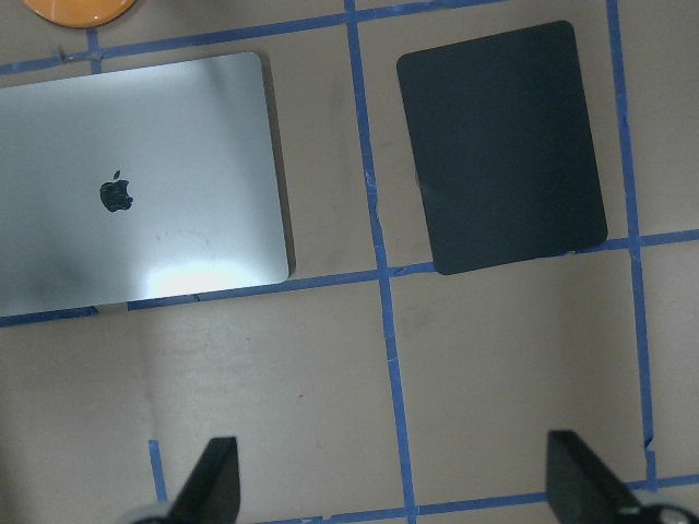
| the surface at x=96, y=390 ↔ the surface at x=495, y=499 distance | 410 mm |
| the surface at x=288, y=173 ↔ the surface at x=333, y=361 distance | 187 mm |
| the surface at x=272, y=418 ↔ the surface at x=235, y=179 distance | 235 mm |
| the surface at x=235, y=179 camera distance | 476 mm |
| depth at the surface at x=495, y=499 | 503 mm |
| depth reading for the surface at x=288, y=173 | 480 mm |
| the surface at x=316, y=218 camera range | 483 mm |
| the surface at x=96, y=390 depth (from camera) | 504 mm |
